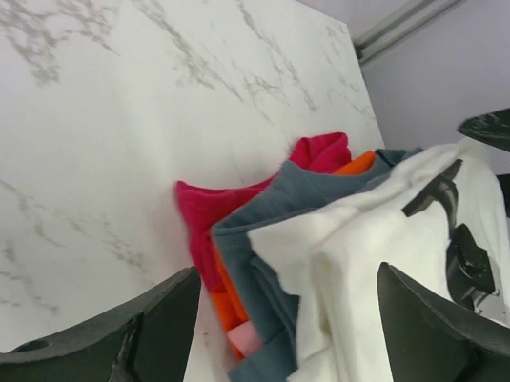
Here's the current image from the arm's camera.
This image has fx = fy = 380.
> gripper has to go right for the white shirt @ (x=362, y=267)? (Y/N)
Y
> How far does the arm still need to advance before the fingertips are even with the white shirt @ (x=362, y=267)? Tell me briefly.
Around 0.02 metres to go.
